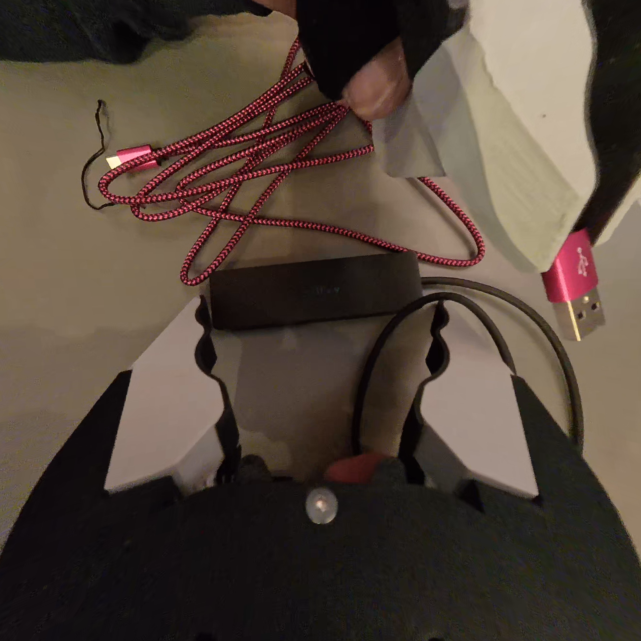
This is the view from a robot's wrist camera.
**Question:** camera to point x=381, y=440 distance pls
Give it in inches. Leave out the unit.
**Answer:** 5.5

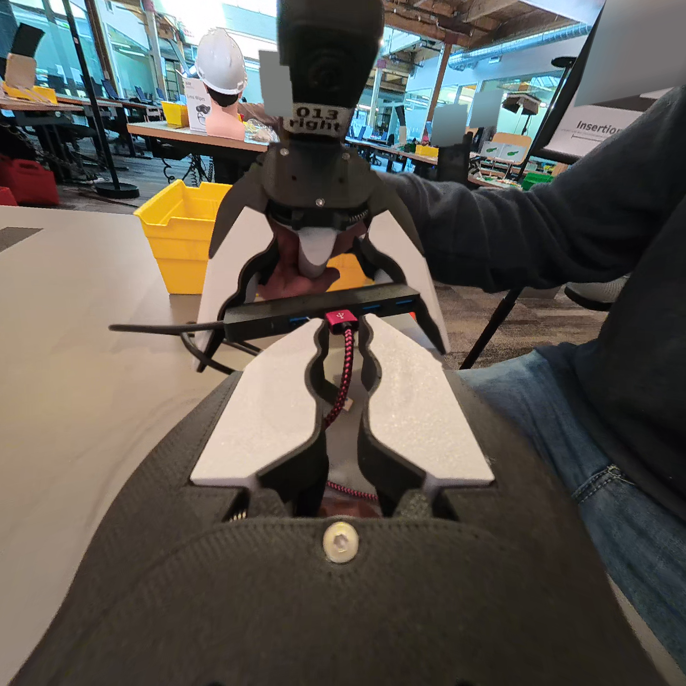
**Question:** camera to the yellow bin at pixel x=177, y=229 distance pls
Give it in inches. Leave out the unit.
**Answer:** 12.8

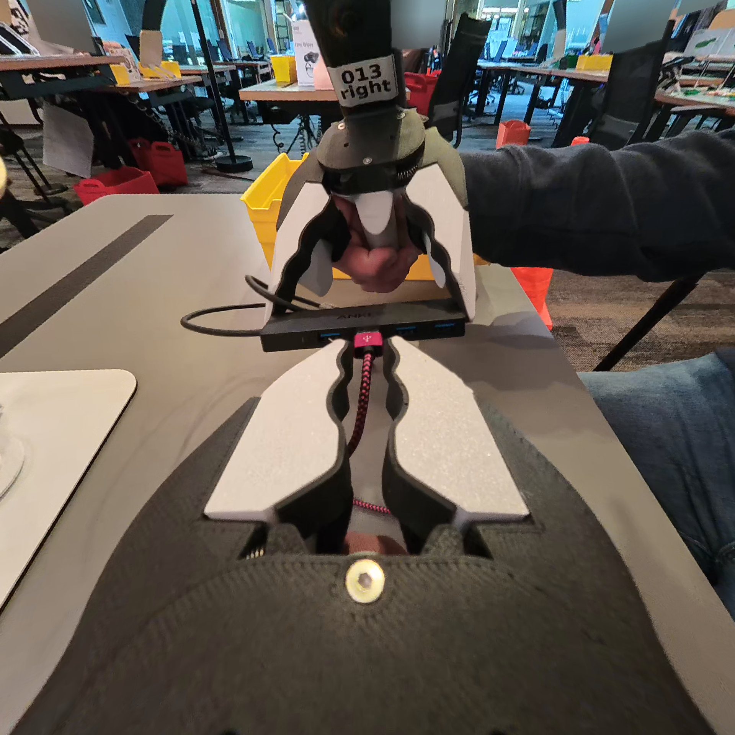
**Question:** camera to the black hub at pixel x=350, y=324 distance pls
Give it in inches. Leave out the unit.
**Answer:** 6.2

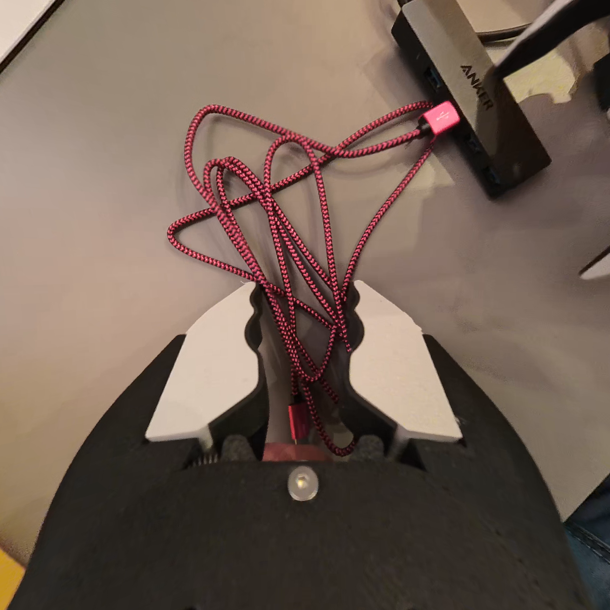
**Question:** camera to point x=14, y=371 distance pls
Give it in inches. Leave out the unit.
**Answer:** 5.7

